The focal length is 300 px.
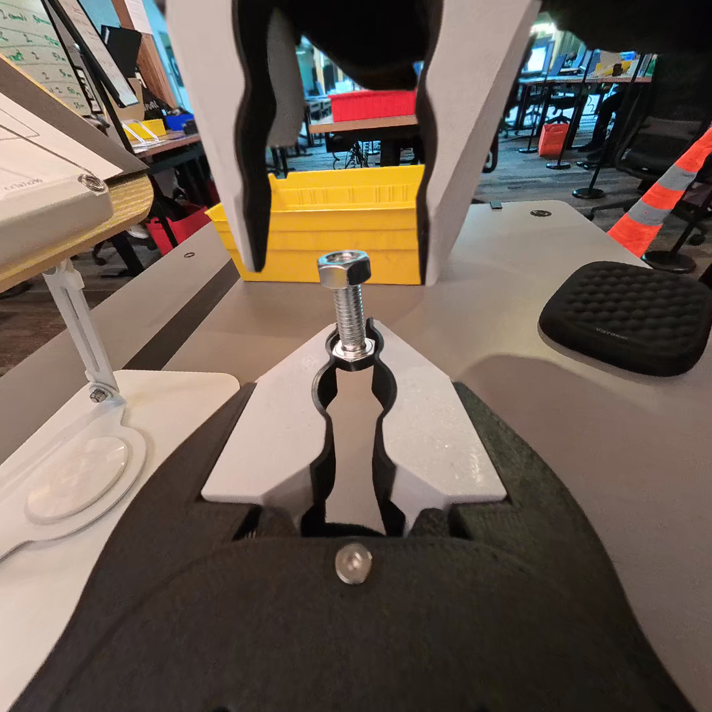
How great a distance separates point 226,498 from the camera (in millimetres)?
63

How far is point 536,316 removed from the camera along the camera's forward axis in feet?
1.084

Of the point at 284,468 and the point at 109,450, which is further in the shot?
the point at 109,450

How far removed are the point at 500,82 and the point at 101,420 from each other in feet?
1.125

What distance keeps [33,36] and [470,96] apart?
52.72 inches

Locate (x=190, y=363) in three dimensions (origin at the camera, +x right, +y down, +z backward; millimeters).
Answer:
(-178, 9, -321)

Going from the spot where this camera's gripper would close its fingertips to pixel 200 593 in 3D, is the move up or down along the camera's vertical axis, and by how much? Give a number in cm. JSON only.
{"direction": "down", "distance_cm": 5.2}

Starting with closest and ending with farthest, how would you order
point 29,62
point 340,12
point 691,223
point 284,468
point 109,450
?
1. point 284,468
2. point 340,12
3. point 109,450
4. point 29,62
5. point 691,223

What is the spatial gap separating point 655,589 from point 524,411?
0.386 ft

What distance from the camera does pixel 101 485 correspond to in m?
0.213

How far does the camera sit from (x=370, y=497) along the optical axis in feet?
0.663

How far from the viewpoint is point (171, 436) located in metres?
0.248

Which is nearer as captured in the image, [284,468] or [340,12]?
[284,468]

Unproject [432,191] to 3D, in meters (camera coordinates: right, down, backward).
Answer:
(0.020, -0.043, -0.078)

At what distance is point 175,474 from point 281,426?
1.00 inches

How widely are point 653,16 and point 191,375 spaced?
406 millimetres

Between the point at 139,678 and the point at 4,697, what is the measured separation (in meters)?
0.215

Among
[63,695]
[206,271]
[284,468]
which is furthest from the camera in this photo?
[206,271]

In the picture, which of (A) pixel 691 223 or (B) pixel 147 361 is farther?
(A) pixel 691 223

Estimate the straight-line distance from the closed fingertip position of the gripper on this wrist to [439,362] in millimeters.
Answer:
162

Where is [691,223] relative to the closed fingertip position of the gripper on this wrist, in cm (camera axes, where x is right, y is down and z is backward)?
(174.6, -67.6, -140.2)

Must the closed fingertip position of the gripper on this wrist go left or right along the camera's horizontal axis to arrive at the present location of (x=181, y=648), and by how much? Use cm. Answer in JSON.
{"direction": "left", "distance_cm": 2.4}

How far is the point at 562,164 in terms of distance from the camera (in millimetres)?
3450

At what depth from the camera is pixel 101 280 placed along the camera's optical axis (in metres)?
2.198

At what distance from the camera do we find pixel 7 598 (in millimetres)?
173

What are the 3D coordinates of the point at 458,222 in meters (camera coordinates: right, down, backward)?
(0.029, -0.039, -0.086)

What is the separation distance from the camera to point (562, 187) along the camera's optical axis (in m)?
2.846
